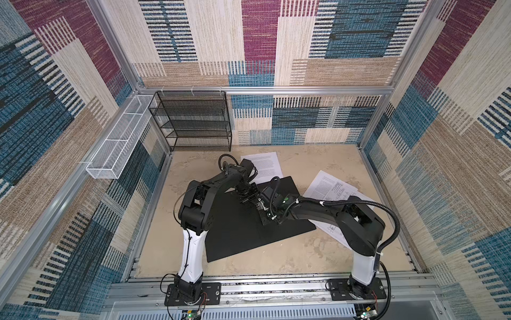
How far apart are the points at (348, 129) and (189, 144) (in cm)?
96.2
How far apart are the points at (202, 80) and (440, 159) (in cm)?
101.4
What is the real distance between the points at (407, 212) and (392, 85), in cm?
58.5
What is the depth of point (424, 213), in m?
0.811
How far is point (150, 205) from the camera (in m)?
1.045
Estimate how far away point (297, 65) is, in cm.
89.6
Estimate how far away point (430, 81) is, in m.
0.768
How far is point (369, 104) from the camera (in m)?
1.065
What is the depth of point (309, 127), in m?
1.188
